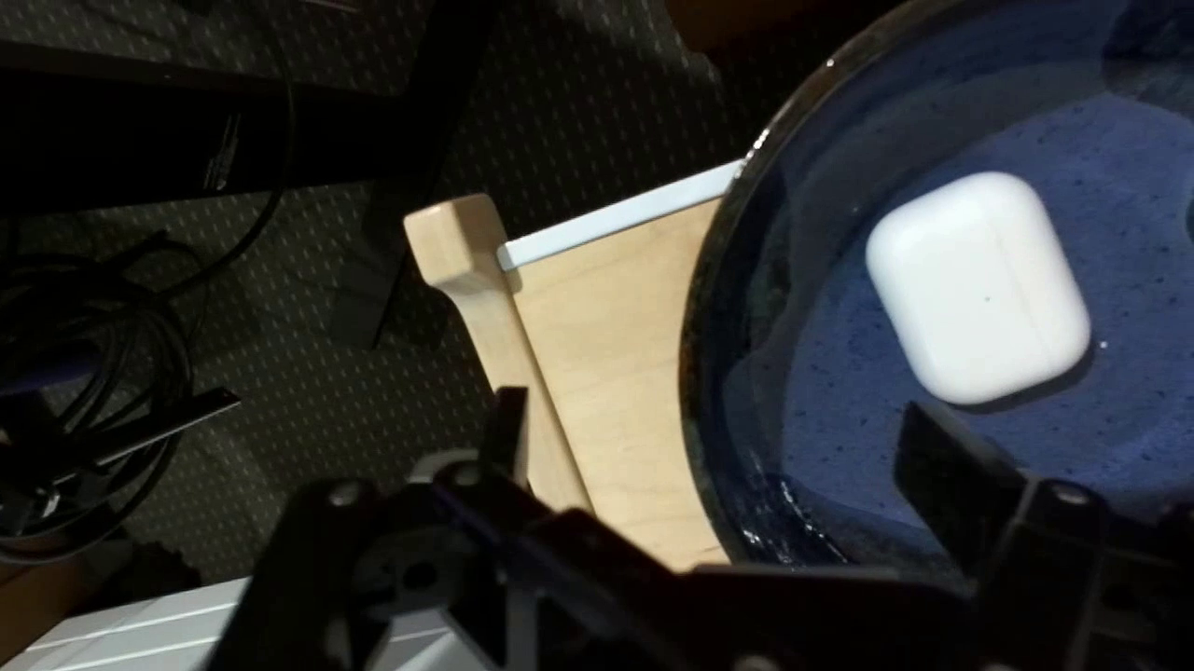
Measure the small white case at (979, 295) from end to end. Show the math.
Physical span ≈ 6.4 cm
Edge pixels: (934, 189), (1021, 391)
Span in the image = sqrt((1021 - 934)^2 + (391 - 189)^2) = 220 px
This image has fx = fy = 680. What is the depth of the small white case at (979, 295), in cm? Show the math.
Distance from the camera = focal length * physical span / span in the image = 680 * 6.4 / 220 = 19.8 cm
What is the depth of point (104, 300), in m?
0.405
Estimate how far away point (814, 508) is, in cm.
21.3
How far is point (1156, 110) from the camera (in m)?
0.167
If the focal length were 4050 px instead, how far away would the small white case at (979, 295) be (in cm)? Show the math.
Distance from the camera = focal length * physical span / span in the image = 4050 * 6.4 / 220 = 117.8 cm
